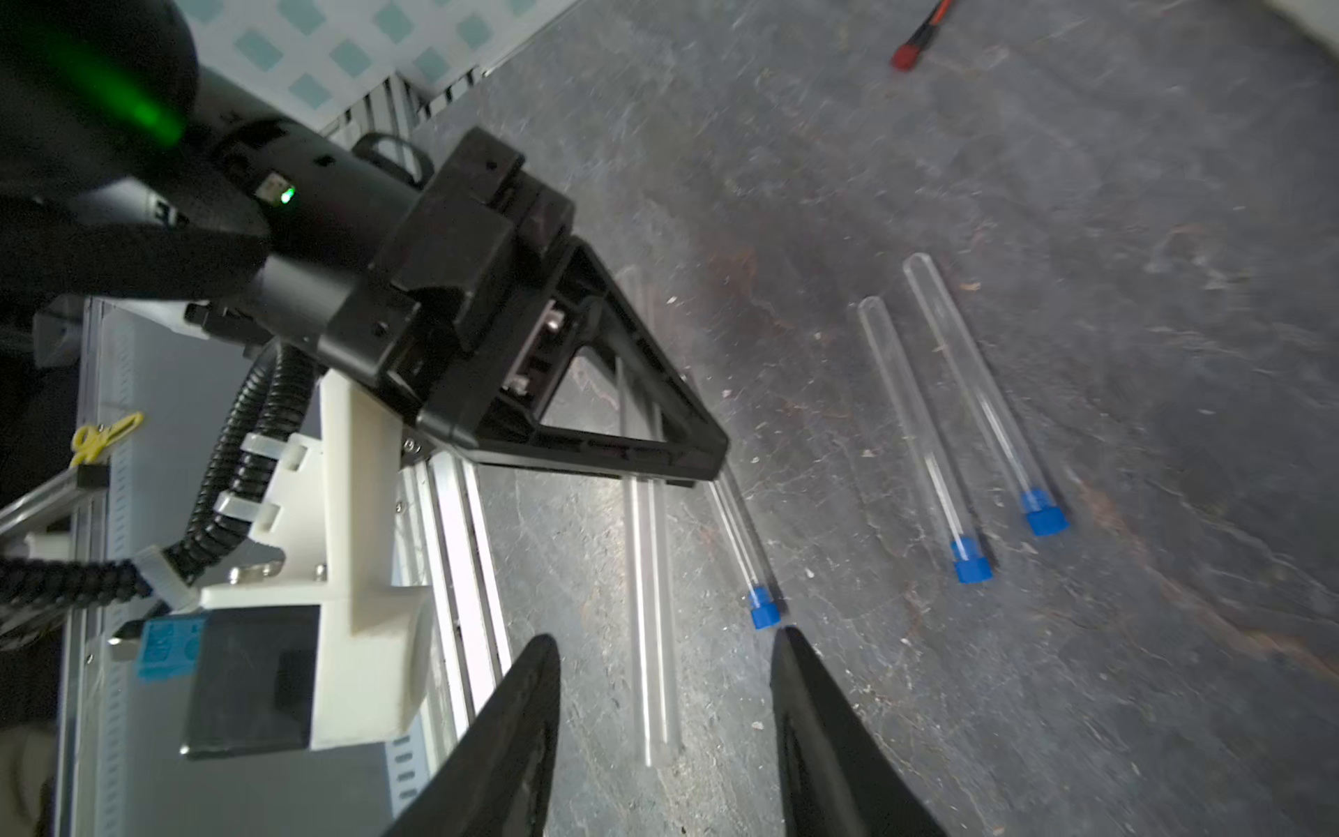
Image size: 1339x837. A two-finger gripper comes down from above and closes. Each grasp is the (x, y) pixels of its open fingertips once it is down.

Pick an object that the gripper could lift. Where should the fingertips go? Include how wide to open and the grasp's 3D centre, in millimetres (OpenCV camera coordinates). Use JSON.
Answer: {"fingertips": [[1001, 520], [1079, 516]], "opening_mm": 34, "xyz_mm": [202, 56, 248]}

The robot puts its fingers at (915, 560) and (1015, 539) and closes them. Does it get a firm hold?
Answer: Yes

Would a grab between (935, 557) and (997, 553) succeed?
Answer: Yes

